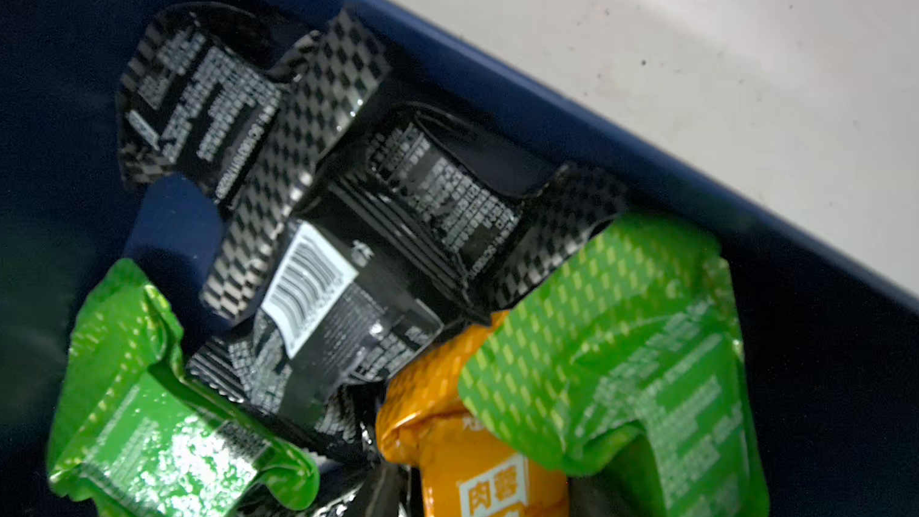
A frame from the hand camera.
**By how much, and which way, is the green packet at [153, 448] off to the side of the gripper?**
Left by 0.089 m.

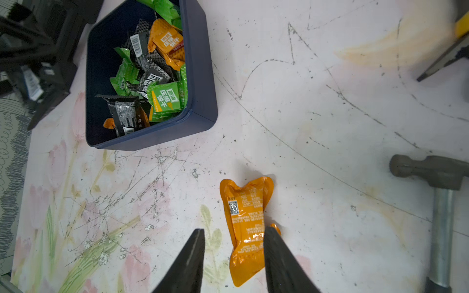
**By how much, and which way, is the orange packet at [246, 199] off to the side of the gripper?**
Right by 0.014 m.

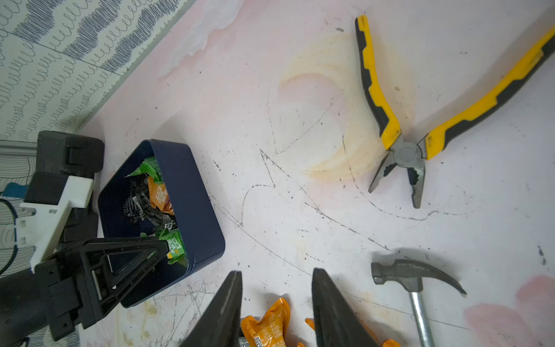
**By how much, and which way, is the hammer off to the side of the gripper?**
Right by 0.114 m.

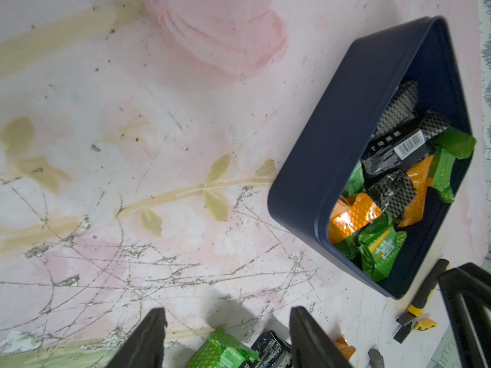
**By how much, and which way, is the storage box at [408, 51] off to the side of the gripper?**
Right by 0.129 m.

